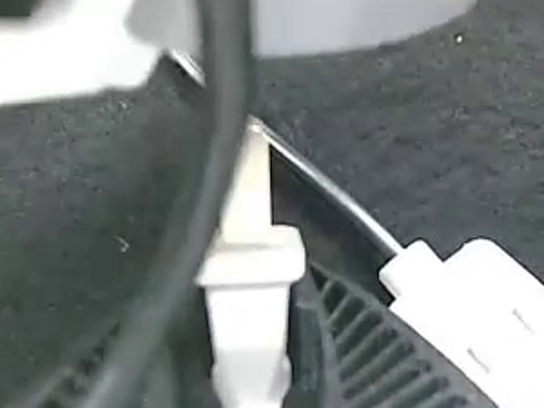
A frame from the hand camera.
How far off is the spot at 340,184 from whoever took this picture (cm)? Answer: Close to 18 centimetres.
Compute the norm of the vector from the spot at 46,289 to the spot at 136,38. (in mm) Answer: Close to 96 millimetres.
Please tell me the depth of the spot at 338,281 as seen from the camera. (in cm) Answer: Depth: 12 centimetres.
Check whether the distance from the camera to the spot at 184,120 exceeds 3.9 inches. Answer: yes
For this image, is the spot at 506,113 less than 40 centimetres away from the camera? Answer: yes
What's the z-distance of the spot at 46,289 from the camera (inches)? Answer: Around 7 inches.
